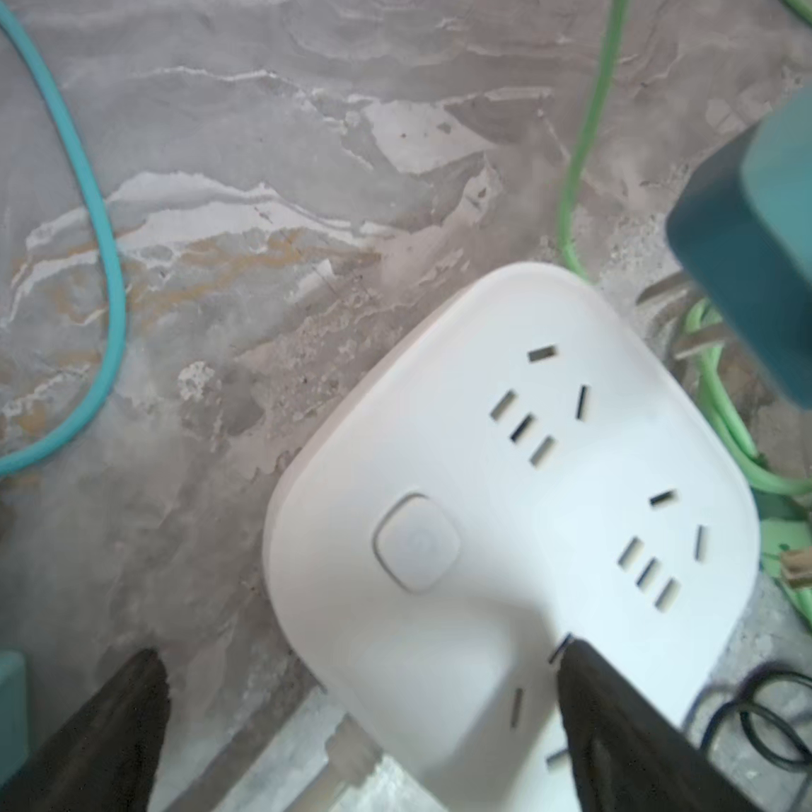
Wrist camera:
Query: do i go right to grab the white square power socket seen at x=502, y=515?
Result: yes
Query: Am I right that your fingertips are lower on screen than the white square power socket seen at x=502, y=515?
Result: Yes.
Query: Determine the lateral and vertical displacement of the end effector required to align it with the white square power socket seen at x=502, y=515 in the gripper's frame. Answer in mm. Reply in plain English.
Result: Aligning the claw with the white square power socket seen at x=502, y=515 in the end effector's frame takes 29 mm right and 25 mm up.
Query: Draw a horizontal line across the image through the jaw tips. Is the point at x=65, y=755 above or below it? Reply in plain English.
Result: The point at x=65, y=755 appears below the jaw tips in the image.
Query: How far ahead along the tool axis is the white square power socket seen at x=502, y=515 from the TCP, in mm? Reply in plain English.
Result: The forward offset of the white square power socket seen at x=502, y=515 from the gripper's fingertips along the gripper's axis is 14 mm.
